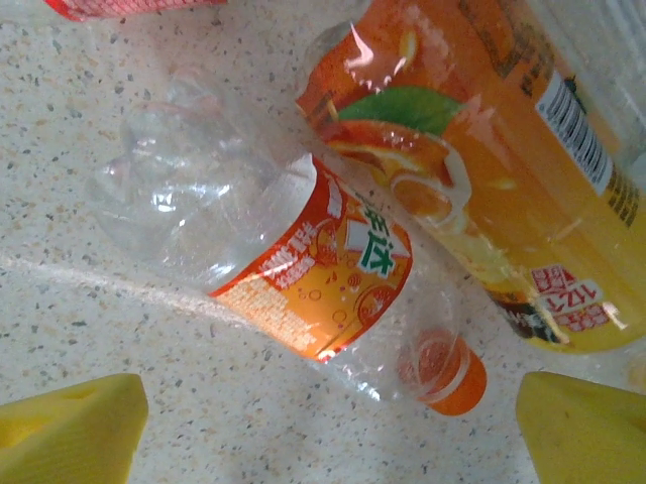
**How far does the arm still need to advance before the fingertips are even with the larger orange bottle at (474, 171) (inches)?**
1.3 inches

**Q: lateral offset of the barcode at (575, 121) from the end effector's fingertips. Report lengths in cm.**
right 6.7 centimetres

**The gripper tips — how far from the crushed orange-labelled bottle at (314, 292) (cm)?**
2.8 centimetres

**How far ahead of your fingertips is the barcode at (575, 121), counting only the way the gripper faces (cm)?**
4.2 centimetres

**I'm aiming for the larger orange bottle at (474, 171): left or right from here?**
right

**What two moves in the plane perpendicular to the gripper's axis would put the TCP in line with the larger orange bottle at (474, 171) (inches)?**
right 1.5 inches; up 1.7 inches

